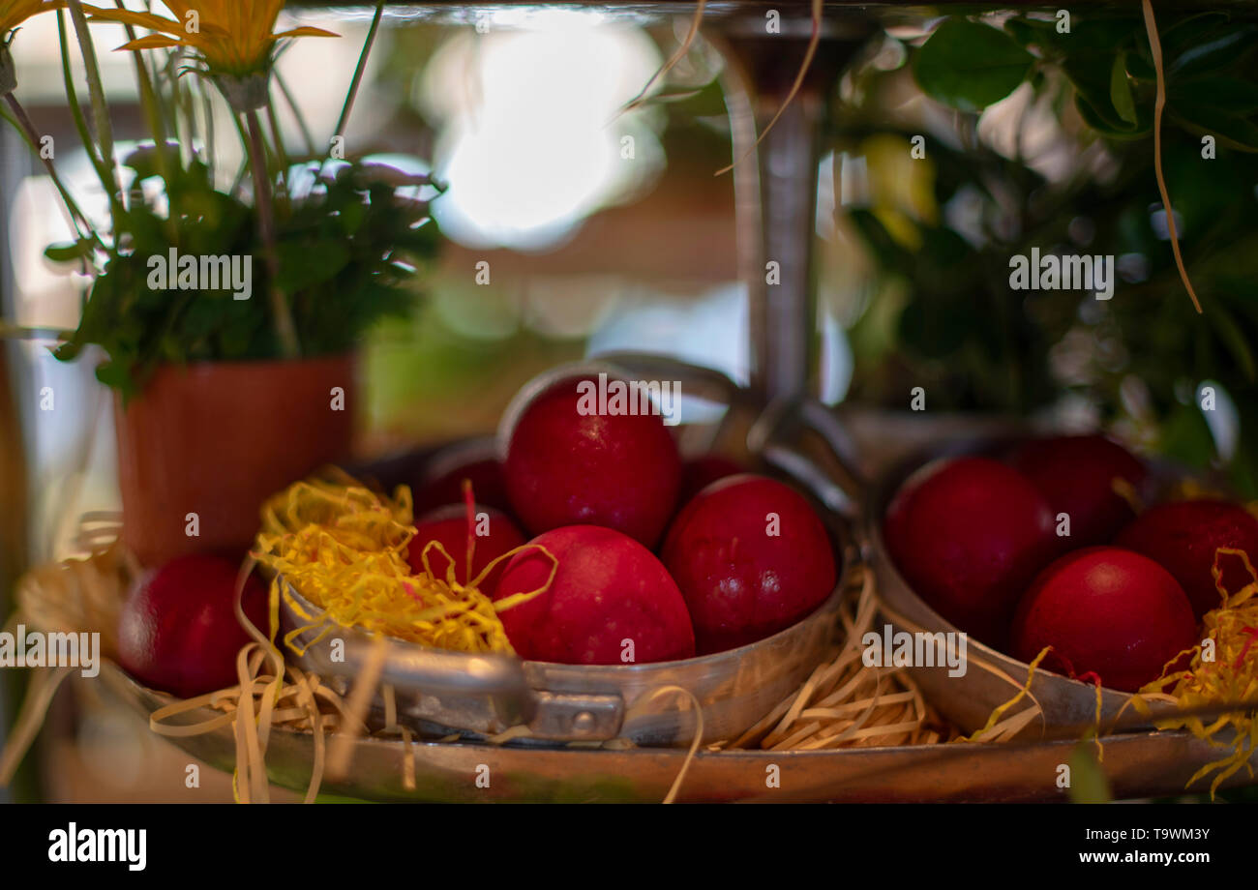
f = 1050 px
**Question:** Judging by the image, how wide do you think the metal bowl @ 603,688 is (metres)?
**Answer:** about 0.127 m

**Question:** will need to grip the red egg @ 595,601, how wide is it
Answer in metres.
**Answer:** about 0.050 m

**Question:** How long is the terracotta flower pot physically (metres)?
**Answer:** about 0.088 m

